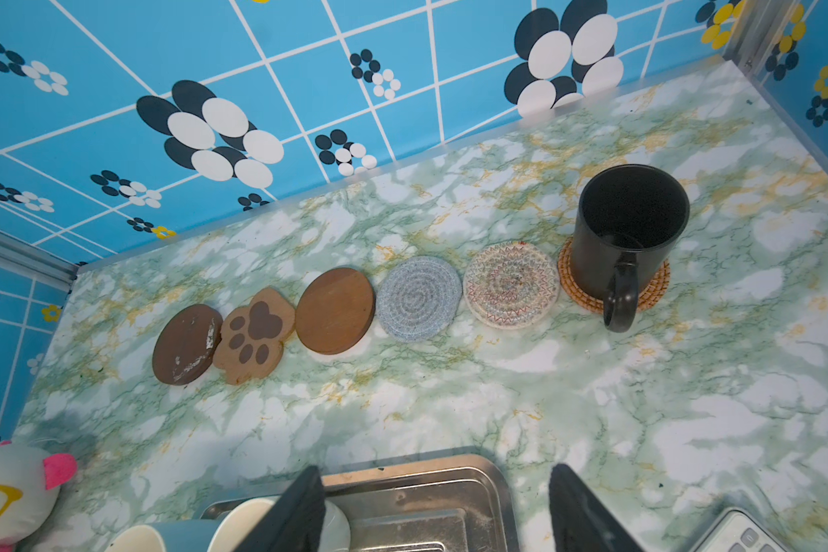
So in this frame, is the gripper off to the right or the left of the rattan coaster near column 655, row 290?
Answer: Left
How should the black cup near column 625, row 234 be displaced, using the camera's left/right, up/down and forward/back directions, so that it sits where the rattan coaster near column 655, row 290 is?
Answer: Right 0.9 inches / down 2.2 inches / back 0.5 inches
